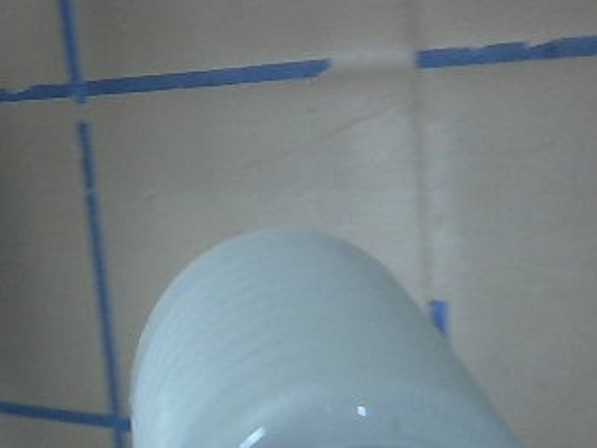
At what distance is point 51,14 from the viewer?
58.2cm

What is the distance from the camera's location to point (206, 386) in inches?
5.61

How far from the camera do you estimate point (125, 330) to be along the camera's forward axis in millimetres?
606

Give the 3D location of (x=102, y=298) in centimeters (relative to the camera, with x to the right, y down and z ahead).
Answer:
(-13.7, 5.2, 61.0)

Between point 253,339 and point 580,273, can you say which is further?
point 580,273

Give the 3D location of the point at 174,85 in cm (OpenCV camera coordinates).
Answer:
(-7.9, -8.8, 55.2)

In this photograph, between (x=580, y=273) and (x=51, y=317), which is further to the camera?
(x=51, y=317)

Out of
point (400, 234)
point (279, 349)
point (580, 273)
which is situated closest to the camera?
point (279, 349)

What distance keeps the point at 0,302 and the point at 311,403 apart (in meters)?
0.57

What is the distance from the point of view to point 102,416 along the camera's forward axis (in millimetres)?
630

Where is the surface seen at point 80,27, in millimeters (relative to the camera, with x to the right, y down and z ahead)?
(-145, -130, 574)

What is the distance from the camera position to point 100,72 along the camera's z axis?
0.57 m

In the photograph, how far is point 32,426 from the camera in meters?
0.66

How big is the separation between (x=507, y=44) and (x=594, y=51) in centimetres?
4.3

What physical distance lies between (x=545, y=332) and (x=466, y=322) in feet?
0.14

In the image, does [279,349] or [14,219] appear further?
[14,219]

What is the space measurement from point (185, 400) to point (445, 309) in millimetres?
373

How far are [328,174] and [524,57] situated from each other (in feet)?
0.42

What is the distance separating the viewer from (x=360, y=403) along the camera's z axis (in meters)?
0.12

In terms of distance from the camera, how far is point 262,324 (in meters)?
0.15

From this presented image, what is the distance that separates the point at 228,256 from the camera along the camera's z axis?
0.613ft

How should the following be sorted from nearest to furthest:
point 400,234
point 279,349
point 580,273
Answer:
point 279,349 → point 580,273 → point 400,234

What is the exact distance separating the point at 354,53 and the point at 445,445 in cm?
39.2
